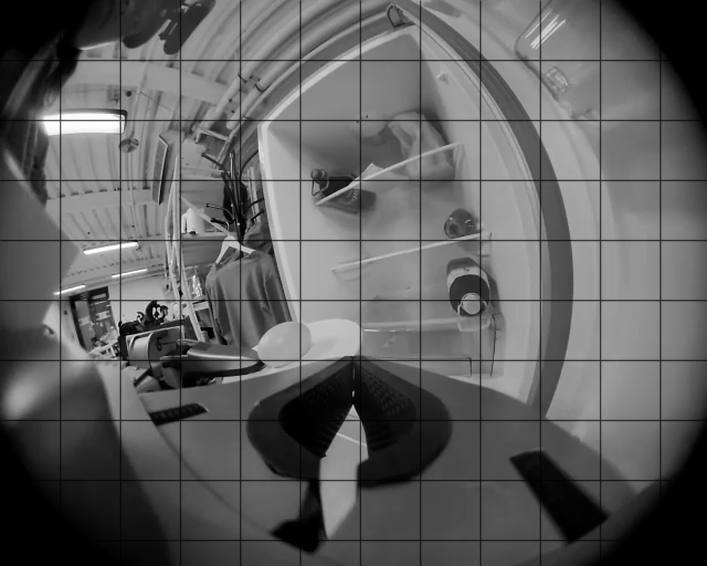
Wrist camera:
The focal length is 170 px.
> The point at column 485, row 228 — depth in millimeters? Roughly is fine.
309
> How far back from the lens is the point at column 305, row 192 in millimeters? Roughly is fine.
431
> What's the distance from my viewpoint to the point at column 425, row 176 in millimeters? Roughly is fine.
421
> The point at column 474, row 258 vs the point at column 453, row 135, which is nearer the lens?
point at column 453, row 135
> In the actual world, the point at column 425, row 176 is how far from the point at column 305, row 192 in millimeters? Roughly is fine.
349
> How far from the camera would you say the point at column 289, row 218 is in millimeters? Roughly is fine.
378
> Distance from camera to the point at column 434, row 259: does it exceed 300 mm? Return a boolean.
true
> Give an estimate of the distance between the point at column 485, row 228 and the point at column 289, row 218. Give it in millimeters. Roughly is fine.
454
